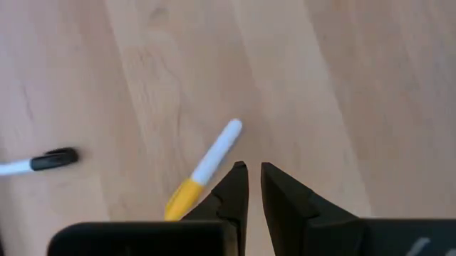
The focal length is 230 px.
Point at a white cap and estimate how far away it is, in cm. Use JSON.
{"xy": [204, 165], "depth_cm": 16.7}
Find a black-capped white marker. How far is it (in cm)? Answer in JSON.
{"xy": [41, 161], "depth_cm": 18.9}
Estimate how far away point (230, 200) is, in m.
0.069
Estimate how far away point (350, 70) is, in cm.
15.0
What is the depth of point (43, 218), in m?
0.199
